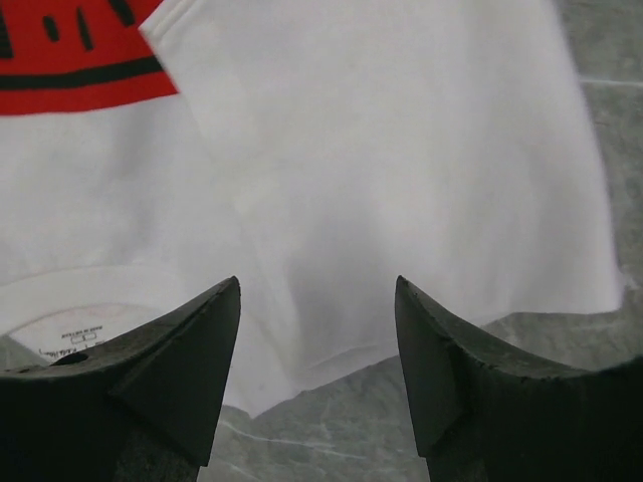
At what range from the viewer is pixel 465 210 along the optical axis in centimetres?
19.2

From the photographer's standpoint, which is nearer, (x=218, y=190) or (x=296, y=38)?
(x=296, y=38)

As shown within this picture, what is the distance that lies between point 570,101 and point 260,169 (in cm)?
14.3

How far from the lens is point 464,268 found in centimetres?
20.2

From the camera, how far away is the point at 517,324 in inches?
8.42

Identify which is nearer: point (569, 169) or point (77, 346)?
point (569, 169)

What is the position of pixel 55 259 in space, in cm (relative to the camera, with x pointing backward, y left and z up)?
(-20.4, 14.3, -1.1)

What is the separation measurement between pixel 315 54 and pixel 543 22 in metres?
0.10

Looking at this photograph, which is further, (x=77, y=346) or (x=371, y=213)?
(x=77, y=346)

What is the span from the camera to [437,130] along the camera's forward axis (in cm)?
17.9

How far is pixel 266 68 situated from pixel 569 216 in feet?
0.52

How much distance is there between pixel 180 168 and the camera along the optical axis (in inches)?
7.33

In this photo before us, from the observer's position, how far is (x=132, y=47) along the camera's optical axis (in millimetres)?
166

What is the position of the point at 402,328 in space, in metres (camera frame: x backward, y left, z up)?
(-0.130, -0.024, -0.030)

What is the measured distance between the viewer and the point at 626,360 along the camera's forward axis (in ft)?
0.72

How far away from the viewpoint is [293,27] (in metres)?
0.17

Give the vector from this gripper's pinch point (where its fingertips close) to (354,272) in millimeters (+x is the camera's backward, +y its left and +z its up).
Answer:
(-55, -18, 1)

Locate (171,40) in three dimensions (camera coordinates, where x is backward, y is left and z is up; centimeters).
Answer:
(-16.7, 6.8, 8.5)

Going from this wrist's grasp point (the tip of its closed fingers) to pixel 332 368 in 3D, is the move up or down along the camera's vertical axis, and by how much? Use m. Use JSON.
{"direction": "down", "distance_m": 0.055}

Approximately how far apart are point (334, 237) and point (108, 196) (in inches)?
4.42

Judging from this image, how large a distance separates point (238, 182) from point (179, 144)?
0.104 feet

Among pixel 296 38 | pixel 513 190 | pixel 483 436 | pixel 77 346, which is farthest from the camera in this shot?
pixel 77 346

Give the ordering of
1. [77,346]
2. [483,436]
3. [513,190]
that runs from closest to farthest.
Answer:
[483,436] < [513,190] < [77,346]

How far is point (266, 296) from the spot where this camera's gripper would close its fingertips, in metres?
0.07

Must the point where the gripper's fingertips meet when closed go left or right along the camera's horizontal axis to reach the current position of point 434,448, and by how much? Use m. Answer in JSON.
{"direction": "right", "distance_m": 0.029}

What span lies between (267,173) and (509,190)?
0.12m

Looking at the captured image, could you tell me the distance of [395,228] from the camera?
195 mm
